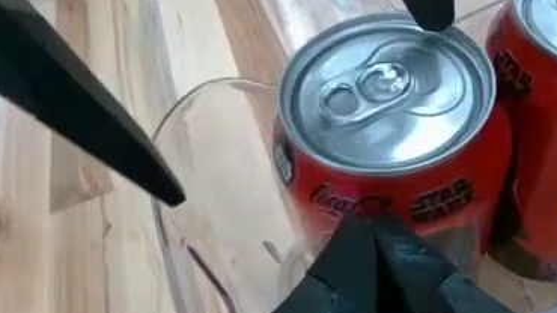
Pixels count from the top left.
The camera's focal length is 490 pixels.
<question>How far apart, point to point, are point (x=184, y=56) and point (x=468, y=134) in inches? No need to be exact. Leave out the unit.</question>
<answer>11</answer>
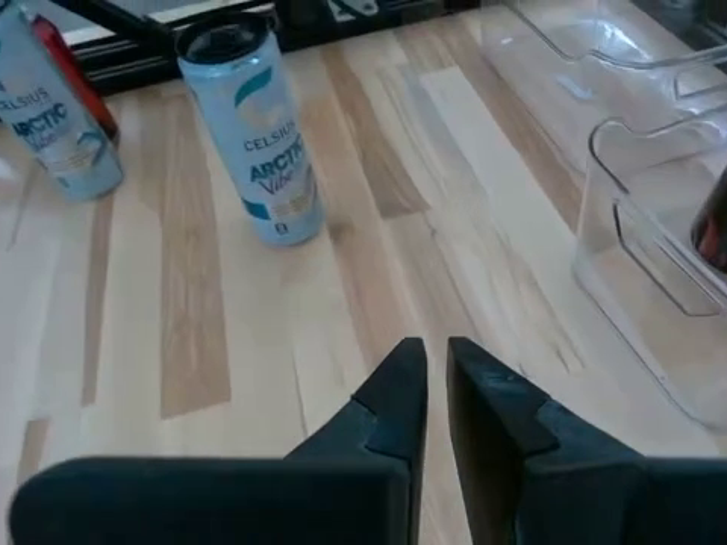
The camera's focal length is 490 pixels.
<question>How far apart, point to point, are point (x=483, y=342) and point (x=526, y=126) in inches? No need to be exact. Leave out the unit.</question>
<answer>9</answer>
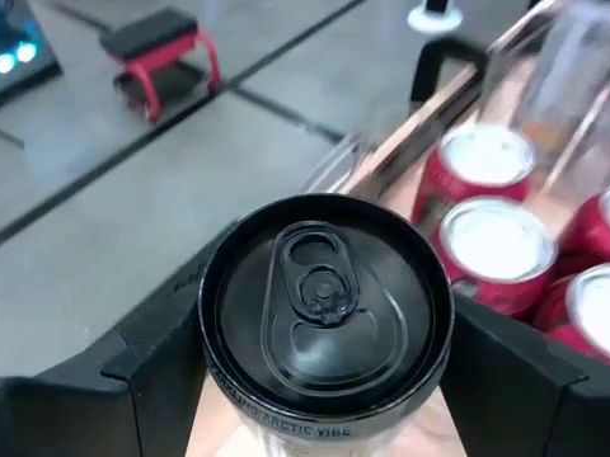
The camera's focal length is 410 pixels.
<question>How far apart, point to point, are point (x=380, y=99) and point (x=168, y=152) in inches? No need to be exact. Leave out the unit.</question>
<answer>40</answer>
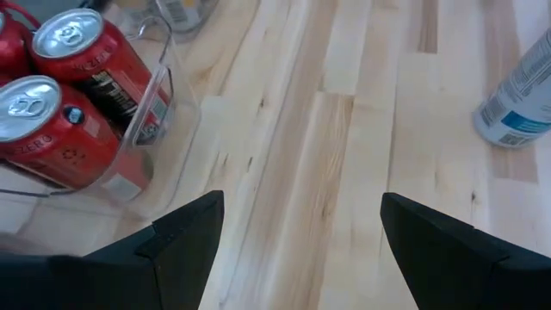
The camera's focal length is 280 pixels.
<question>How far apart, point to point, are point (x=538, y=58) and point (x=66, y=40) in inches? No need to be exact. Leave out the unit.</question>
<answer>14</answer>
